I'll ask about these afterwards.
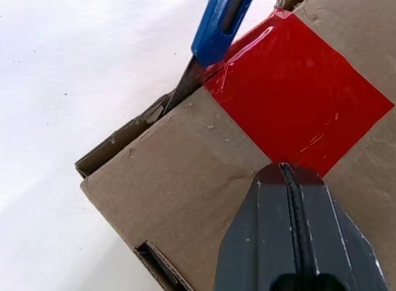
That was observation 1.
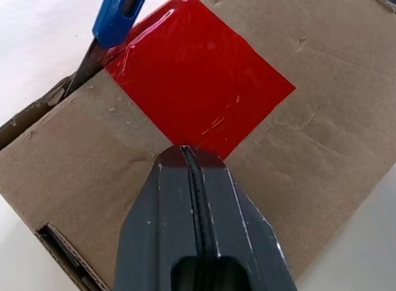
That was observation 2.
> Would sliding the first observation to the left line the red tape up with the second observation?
yes
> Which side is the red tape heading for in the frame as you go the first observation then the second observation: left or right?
left
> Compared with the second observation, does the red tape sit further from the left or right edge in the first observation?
left
